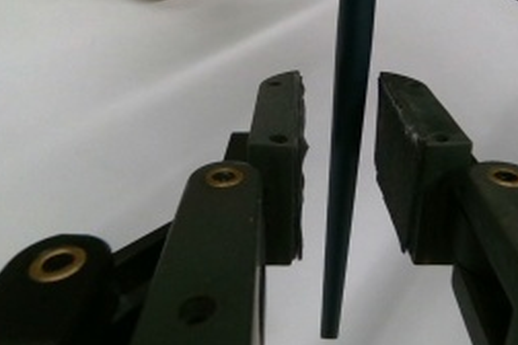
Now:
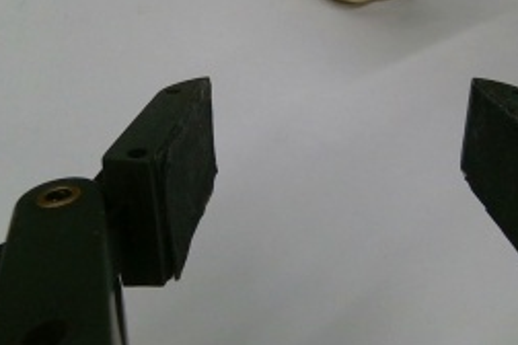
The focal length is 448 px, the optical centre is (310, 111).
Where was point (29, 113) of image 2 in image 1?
out of view
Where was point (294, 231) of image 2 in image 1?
hidden
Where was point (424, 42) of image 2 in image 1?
[241, 33]
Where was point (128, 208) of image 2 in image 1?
on the gripper
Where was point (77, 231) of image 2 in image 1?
on the gripper
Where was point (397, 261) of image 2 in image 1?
hidden
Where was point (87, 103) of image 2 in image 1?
out of view
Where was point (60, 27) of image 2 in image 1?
out of view
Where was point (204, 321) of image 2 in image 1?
out of view
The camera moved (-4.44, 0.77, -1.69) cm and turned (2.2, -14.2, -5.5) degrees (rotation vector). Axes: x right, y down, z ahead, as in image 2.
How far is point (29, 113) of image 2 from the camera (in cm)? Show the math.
In image 1: out of view, so can't triangulate
Estimated depth ≈ 19.9 cm
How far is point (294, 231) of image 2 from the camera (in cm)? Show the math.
In image 1: hidden, so can't triangulate
Estimated depth ≈ 18.7 cm
